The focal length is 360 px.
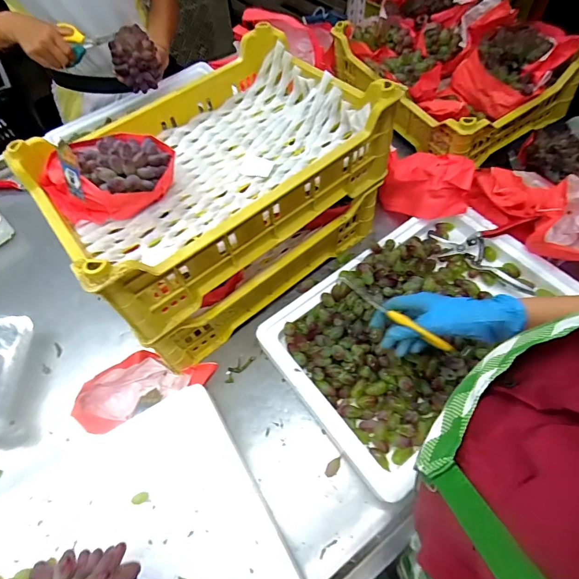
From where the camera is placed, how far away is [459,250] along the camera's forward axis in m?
0.632

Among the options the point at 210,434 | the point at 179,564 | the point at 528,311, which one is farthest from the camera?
the point at 210,434

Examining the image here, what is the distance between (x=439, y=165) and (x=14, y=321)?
753mm

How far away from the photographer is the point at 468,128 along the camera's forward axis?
0.618 meters

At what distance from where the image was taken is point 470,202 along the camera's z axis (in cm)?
65.9

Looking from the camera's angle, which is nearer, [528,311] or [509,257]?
[528,311]

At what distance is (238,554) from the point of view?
454 mm

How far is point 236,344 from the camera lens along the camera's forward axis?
0.608 meters

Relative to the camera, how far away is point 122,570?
1.212 feet

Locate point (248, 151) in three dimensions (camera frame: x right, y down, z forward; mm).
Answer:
(-66, -221, 582)

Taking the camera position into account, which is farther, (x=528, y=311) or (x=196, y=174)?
(x=196, y=174)

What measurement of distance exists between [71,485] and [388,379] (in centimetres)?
47.3

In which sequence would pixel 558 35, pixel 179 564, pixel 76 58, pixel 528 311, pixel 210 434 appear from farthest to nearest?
1. pixel 76 58
2. pixel 558 35
3. pixel 210 434
4. pixel 179 564
5. pixel 528 311

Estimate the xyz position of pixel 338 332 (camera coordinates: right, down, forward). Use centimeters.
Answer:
(7.5, 6.7, 56.7)

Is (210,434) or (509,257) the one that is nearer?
(210,434)

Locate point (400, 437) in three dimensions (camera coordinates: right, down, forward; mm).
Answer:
(152, 203, 504)

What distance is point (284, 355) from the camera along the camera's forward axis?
561 millimetres

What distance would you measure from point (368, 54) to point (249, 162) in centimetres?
38.4

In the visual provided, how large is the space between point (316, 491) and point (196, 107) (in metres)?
0.634

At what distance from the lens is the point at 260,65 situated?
615mm

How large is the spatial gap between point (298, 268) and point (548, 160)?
0.475m

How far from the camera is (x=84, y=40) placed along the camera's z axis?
69.4 centimetres

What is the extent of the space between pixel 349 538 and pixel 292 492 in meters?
0.089
